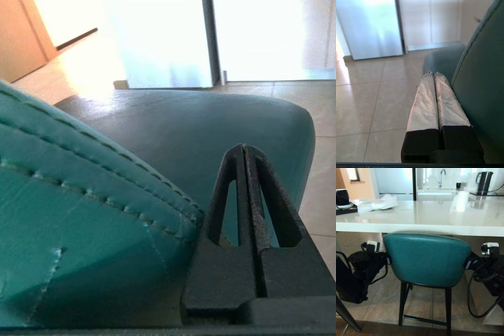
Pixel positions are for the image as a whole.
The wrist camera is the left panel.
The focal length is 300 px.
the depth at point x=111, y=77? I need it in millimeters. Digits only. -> 2208
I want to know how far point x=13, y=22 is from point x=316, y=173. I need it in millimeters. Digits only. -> 2414
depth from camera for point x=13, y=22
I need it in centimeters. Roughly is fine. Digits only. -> 240
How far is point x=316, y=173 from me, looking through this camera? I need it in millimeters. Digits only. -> 1027
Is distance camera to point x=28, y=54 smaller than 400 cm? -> Yes.
